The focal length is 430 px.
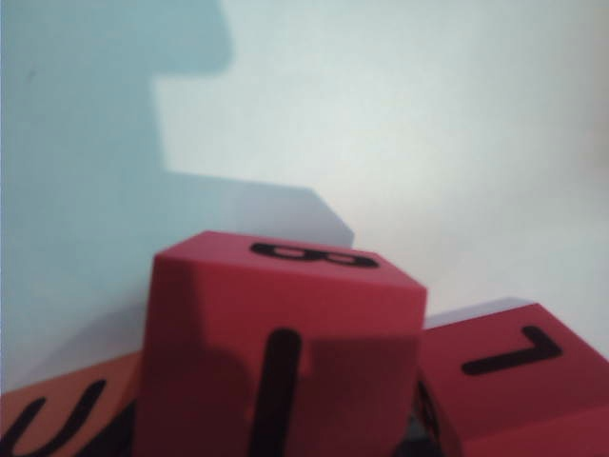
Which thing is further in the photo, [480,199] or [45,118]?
[480,199]

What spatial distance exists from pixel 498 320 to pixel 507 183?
47mm

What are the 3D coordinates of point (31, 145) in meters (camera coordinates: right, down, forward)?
(-0.082, -0.025, 0.127)

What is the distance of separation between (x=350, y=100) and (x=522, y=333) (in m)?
0.093

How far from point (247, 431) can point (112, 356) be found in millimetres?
93

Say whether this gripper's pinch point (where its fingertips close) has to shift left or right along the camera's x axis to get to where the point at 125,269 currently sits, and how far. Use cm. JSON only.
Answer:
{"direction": "left", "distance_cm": 5.2}

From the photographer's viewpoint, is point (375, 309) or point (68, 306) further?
point (68, 306)

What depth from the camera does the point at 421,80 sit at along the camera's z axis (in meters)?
0.132

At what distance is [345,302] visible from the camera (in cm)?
7.8

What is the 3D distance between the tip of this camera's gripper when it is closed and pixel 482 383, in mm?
65

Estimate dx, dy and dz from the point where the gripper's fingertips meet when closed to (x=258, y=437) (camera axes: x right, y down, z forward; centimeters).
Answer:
(0.0, -0.1, -1.7)

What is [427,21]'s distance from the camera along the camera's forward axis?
0.127 meters

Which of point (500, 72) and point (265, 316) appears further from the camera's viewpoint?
point (500, 72)

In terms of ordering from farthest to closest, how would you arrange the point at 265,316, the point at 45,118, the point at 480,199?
the point at 480,199, the point at 45,118, the point at 265,316

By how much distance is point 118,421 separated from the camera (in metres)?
0.082

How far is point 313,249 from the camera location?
117 millimetres

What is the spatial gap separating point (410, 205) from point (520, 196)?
0.038 meters

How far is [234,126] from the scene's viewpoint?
131 millimetres

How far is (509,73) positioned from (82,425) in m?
0.159

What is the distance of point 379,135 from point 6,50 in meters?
0.109

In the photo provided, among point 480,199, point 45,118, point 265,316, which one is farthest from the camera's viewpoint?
point 480,199

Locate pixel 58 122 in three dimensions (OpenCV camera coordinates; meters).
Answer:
(-0.074, -0.031, 0.126)

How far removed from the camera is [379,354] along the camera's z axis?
78 millimetres

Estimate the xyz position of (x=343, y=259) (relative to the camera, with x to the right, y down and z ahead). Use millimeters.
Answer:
(8, 7, 107)

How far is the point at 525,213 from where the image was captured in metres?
0.148

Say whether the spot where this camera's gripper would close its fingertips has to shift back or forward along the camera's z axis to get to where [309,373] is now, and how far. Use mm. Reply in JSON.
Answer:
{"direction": "back", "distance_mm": 17}

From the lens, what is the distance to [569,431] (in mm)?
112
